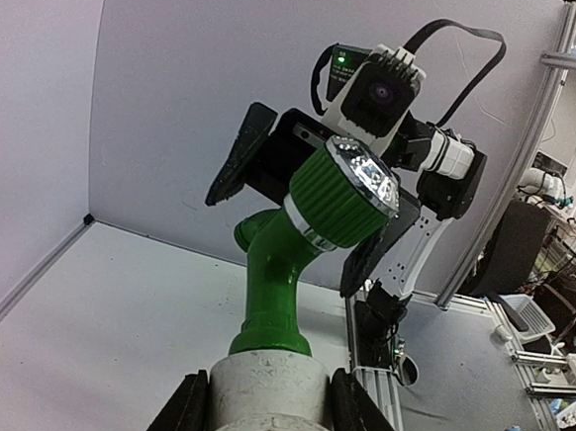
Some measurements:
The spot at 150,141 lies at roughly 757 mm from the camera.
For the spot at 418,102 versus the spot at 475,181, the deeper object is the spot at 418,102.
The estimated depth of the spot at 109,285 from the camera is 657 mm.
Checking the spot at 89,342 against the spot at 434,92, the one with less depth is the spot at 89,342.
